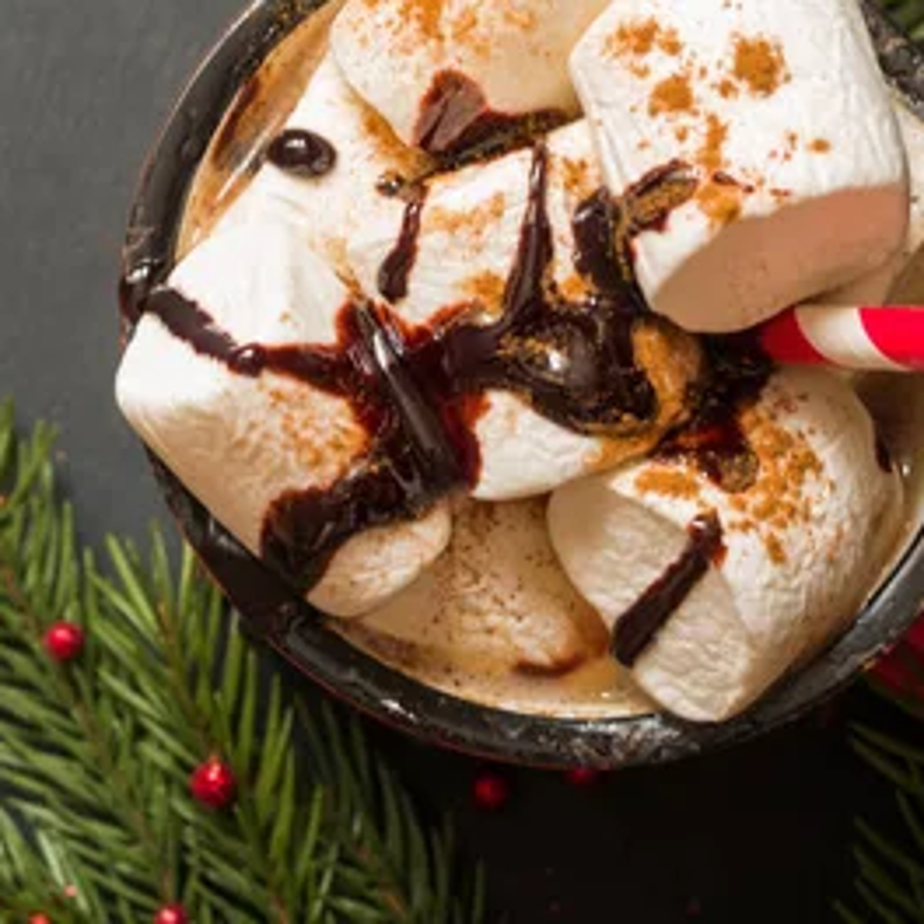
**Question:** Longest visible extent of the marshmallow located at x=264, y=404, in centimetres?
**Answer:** 3.8

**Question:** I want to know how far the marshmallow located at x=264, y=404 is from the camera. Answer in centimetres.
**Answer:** 35.1

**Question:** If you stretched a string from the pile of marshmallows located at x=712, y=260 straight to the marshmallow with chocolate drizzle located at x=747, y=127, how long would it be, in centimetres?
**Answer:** 1.3

